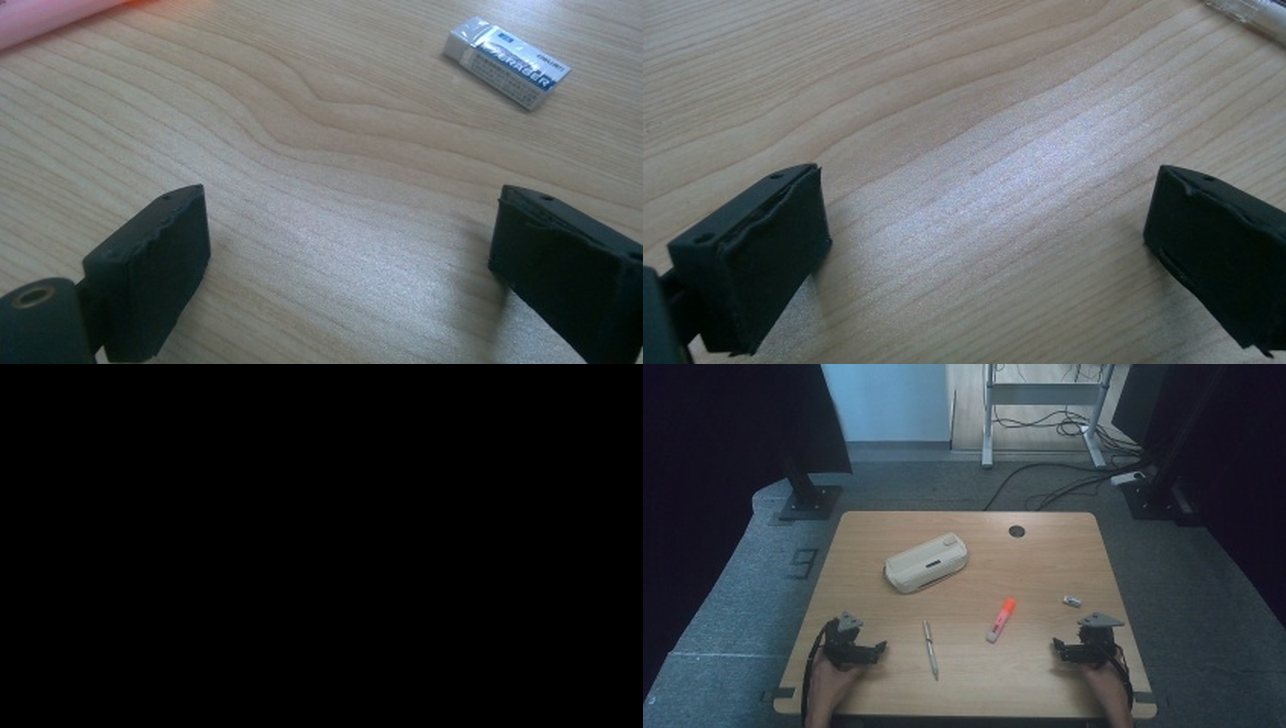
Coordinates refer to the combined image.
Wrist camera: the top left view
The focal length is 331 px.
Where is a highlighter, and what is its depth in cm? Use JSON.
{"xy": [52, 18], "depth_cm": 14.1}
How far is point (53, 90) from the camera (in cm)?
13.2
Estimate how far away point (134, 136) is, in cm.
12.1
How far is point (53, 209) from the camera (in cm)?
10.7
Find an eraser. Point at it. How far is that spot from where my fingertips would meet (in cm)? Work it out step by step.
Where the fingertips would meet: at (347, 201), depth ≈ 11.2 cm
Eraser: at (507, 63), depth ≈ 12.2 cm
Forward = object depth - fingertip depth = 12.2 - 11.2 = 1.0 cm
Right of the fingertips ≈ 6.1 cm
Down from the fingertips ≈ -5.1 cm
Straight-line distance = sqrt(forward^2 + right^2 + down^2) = sqrt(1.0^2 + 6.1^2 + (-5.1)^2) = 8.0 cm
